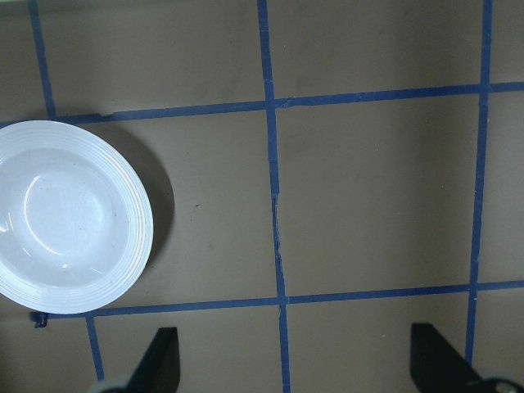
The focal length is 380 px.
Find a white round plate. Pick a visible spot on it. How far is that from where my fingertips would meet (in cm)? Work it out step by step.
Where the fingertips would meet: pixel (292, 336), depth ≈ 16.0 cm
White round plate: pixel (77, 217), depth ≈ 44.0 cm
Ahead = object depth − fingertip depth = 44.0 − 16.0 = 28.0 cm
Right of the fingertips ≈ -23.2 cm
Down from the fingertips ≈ -3.3 cm
Total distance = √(ahead² + right² + down²) = √(28.0² + (-23.2)² + (-3.3)²) = 36.5 cm
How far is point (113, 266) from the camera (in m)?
0.437
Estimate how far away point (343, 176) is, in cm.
43.9
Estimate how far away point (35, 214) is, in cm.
43.9
